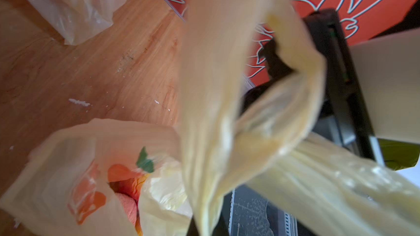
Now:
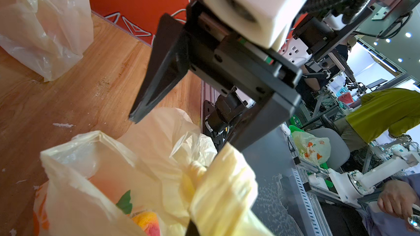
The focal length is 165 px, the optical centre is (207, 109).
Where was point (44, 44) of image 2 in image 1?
[73, 1]
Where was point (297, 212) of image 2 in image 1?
[276, 228]
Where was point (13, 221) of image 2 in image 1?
[19, 208]
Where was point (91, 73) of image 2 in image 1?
[116, 41]
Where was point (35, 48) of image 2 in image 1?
[60, 3]
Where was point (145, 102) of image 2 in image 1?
moved
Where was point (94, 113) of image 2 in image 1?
[113, 94]
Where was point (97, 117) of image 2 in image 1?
[116, 99]
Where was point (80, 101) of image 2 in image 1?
[101, 75]
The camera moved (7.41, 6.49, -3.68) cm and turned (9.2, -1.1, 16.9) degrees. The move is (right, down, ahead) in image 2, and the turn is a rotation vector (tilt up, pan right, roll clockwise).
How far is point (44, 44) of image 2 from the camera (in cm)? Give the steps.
Same point in image 1: (73, 1)
Lens distortion: small, but non-square pixels can throw off triangulation
Depth by eye ≈ 29.4 cm
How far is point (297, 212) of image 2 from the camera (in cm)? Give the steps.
Same point in image 1: (276, 228)
Lens distortion: small, but non-square pixels can throw off triangulation
Depth by eye ≈ 55.0 cm
